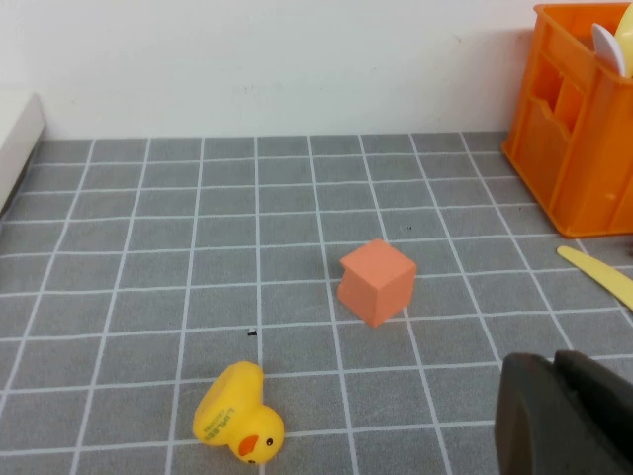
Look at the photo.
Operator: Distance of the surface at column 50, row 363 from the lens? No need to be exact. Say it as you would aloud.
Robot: Thirty-seven centimetres
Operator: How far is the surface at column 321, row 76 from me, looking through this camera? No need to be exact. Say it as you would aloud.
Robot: Fifty-five centimetres
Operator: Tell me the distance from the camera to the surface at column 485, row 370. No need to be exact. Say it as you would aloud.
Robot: Thirty-seven centimetres
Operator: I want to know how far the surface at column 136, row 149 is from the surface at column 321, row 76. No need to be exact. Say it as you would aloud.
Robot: Nineteen centimetres
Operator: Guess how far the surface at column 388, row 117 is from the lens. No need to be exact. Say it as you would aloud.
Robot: Fifty-eight centimetres
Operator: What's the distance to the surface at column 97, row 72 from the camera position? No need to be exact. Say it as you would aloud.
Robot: Fifty-four centimetres
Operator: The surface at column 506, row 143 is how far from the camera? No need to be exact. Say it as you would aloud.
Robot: Fifty-six centimetres
